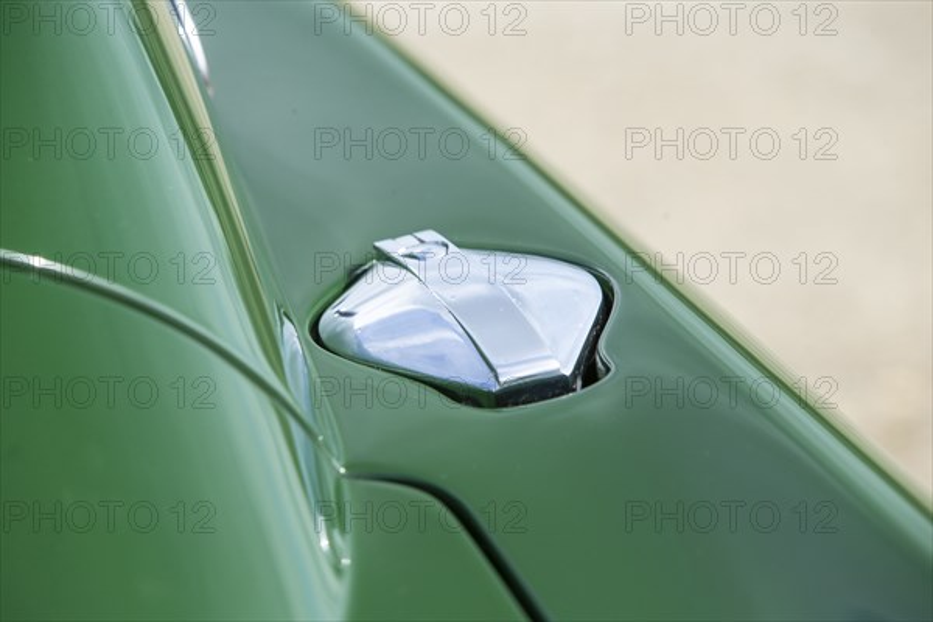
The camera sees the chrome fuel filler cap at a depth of 66.2 cm.
